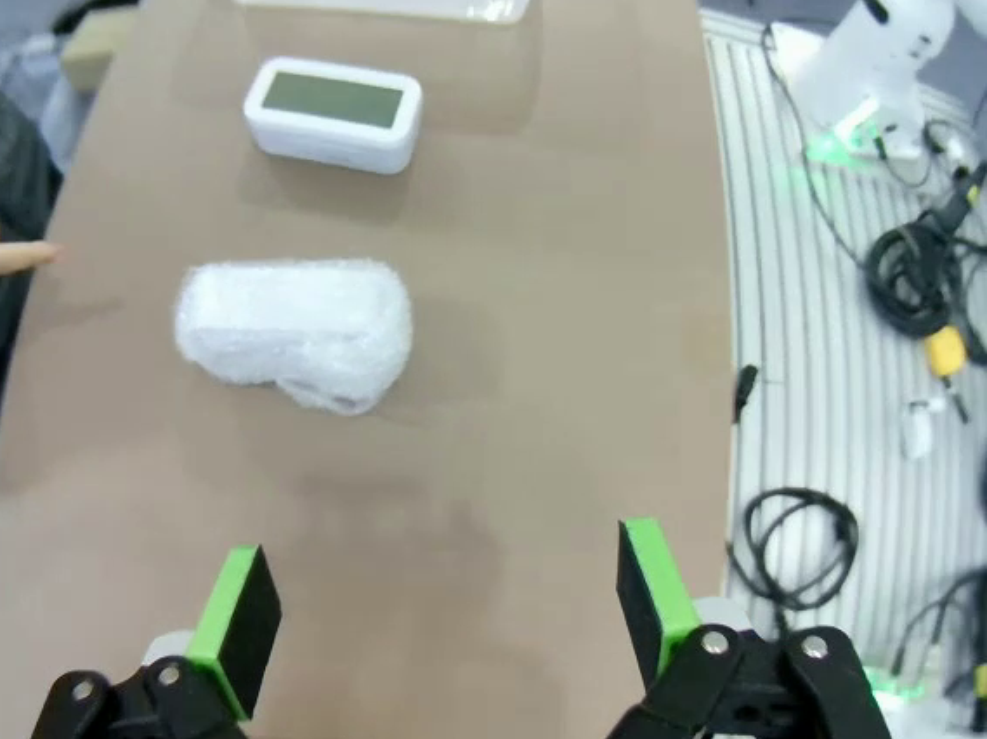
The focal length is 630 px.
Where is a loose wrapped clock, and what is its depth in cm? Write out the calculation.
Pixel: (294, 330)
Edges: (294, 262), (294, 398)
Size in the image = 398 - 262 = 136 px
Physical size ≈ 8.9 cm
Depth = focal length × physical size / size in the image = 630 × 8.9 / 136 = 41.2 cm
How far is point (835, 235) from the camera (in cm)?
62.9
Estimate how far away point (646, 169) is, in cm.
51.1
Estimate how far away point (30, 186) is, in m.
0.56
